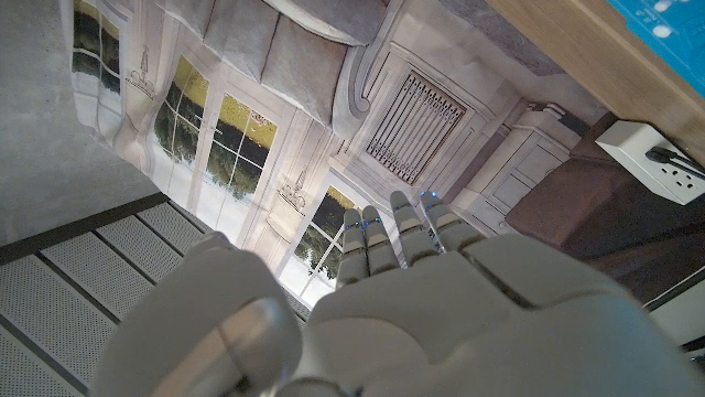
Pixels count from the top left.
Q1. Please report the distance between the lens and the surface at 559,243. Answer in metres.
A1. It's about 0.538 m away.

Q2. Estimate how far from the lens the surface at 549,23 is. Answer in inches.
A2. Maybe 14.1 in.

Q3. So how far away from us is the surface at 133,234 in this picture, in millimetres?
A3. I'd estimate 1352 mm.

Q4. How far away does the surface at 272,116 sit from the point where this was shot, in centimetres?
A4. About 62.7 cm from the camera.

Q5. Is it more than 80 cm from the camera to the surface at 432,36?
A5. no

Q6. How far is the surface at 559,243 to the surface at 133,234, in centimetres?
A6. approx 183.7 cm

